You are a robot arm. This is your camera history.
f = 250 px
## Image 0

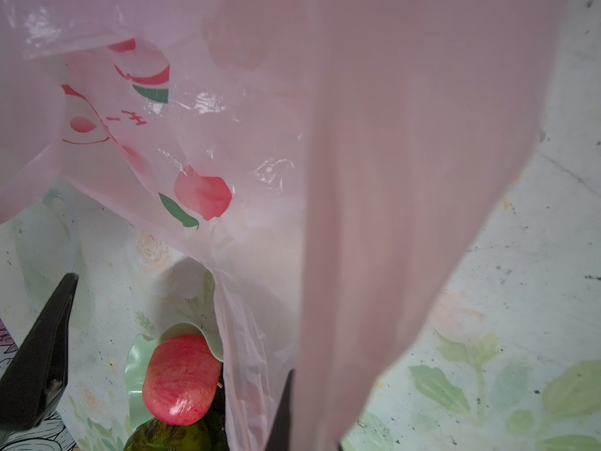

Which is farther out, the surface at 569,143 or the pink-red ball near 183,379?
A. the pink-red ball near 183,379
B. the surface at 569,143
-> A.
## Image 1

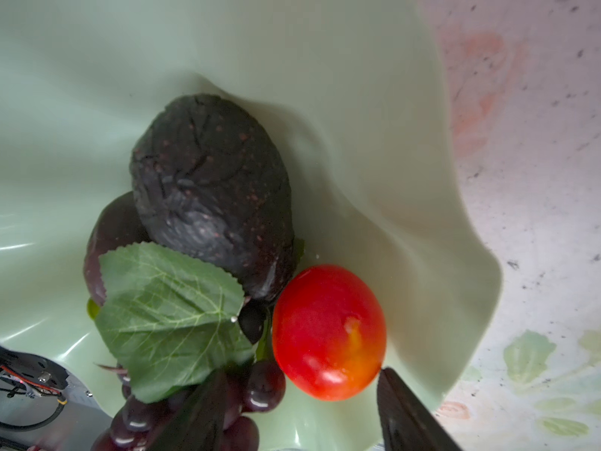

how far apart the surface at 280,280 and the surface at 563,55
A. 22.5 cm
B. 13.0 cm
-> B.
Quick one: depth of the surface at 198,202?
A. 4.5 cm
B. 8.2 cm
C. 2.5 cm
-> B.
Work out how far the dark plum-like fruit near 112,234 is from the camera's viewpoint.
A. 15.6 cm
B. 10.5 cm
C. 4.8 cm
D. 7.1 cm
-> B.
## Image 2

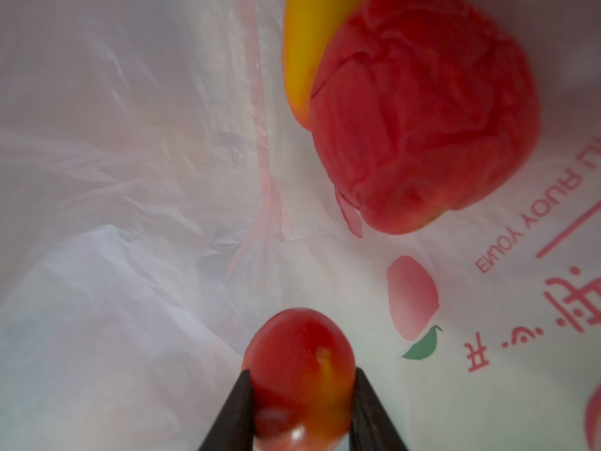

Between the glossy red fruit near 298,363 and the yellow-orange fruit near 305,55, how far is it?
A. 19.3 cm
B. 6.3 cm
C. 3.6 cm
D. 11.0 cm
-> D.
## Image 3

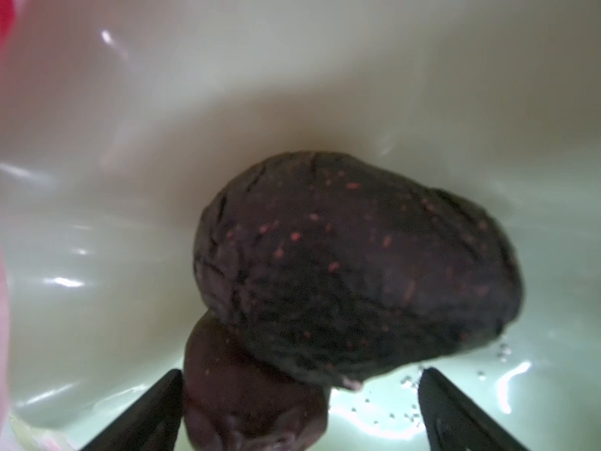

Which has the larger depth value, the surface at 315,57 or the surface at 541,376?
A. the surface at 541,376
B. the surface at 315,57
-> A.
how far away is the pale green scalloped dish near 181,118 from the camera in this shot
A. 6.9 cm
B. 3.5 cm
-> A.
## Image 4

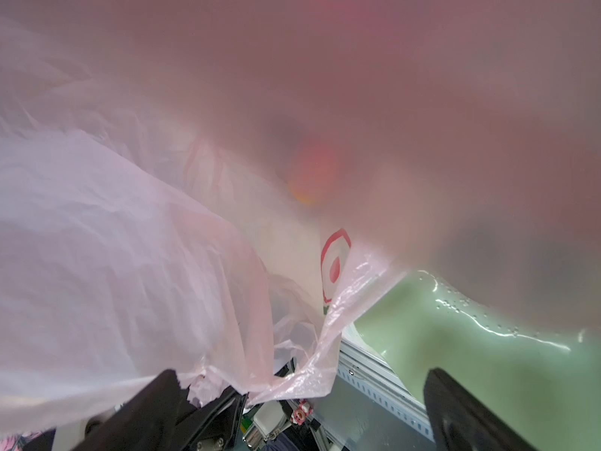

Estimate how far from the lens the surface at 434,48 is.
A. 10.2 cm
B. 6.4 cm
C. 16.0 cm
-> C.
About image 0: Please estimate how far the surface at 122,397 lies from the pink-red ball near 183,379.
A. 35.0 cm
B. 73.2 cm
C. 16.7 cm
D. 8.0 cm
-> A.
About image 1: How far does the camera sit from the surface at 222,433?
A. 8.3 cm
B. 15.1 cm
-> A.
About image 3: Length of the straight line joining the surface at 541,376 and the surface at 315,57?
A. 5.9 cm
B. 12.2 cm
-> B.
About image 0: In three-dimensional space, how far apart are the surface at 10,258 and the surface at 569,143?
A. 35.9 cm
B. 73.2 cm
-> B.
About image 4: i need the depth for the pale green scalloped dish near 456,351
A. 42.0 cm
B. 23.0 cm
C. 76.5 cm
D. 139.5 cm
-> B.
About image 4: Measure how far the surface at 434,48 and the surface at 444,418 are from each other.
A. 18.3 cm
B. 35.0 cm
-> A.
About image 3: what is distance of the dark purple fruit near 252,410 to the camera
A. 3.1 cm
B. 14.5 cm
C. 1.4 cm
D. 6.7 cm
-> D.
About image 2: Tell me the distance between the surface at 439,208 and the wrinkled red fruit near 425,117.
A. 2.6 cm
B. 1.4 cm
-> A.
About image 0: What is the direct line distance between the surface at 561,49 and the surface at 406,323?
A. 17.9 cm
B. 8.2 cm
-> A.
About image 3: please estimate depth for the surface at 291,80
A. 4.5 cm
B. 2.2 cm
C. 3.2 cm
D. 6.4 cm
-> D.
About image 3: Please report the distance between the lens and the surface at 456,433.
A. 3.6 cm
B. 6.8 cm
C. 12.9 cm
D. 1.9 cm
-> B.
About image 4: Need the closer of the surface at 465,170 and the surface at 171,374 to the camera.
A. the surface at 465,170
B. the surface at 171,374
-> B.
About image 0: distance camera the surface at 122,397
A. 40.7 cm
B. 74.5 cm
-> A.
